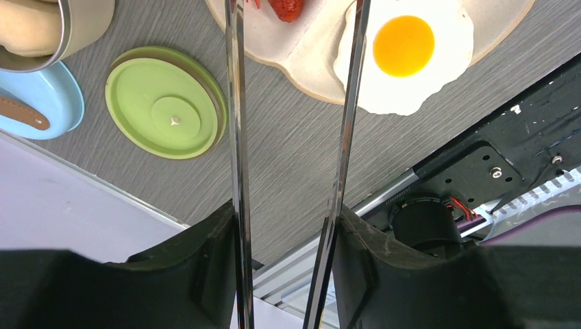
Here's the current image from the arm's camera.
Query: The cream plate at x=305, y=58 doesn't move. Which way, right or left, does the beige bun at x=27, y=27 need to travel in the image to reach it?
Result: right
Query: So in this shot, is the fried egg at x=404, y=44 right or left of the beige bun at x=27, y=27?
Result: right
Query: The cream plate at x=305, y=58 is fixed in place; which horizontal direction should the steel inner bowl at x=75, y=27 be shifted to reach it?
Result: right
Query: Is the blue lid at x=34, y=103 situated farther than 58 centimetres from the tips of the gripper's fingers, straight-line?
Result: no
